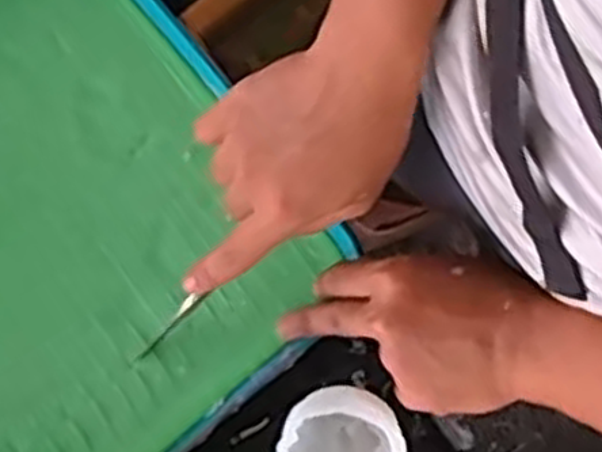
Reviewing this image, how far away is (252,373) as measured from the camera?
0.610 meters

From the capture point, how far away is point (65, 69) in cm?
64.7

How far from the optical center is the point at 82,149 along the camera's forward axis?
639 mm

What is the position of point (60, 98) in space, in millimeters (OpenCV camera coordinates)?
(-164, -87, 644)

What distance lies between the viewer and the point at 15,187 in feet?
2.086

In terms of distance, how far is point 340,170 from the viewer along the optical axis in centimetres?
50.8

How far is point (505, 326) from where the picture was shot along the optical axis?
0.521 metres

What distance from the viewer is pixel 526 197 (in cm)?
45.4

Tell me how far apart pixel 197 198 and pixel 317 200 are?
14.1 cm

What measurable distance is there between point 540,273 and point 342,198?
108 millimetres

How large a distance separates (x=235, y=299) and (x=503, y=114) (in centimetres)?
24.7

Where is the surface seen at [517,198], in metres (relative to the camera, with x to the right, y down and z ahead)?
(0.103, -0.014, 0.466)

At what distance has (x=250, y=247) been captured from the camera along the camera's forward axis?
54.2 centimetres

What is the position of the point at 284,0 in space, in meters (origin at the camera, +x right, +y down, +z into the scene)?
(-0.025, -0.322, 1.344)

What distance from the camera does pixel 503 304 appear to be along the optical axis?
526 millimetres
